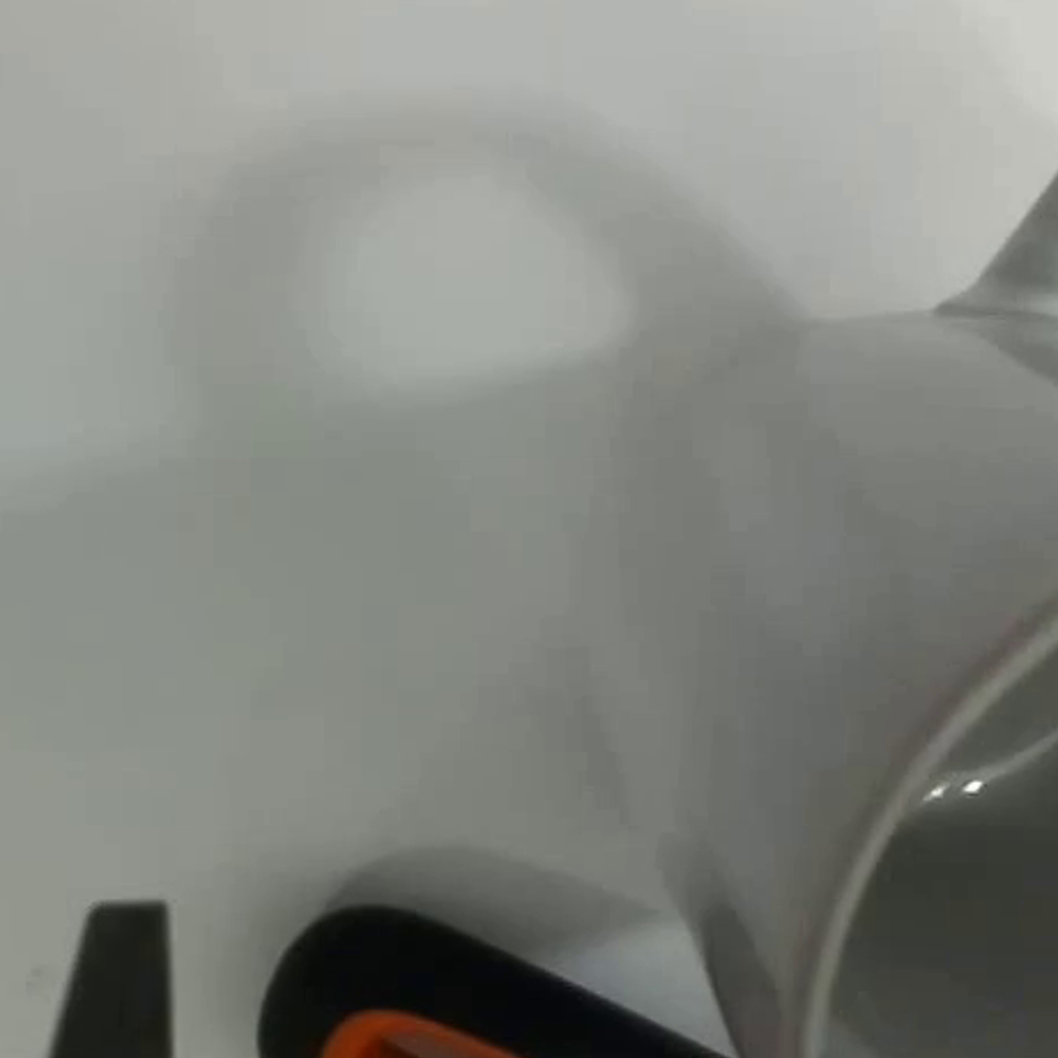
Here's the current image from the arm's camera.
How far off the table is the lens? It's 23.8 centimetres up.
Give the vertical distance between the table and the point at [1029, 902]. It's 3.2 centimetres up.
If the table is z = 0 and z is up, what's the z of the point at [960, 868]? It's 2.0 centimetres up.
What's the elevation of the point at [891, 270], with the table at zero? Its height is 0.0 centimetres.
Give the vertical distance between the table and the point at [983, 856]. It's 1.9 centimetres up.
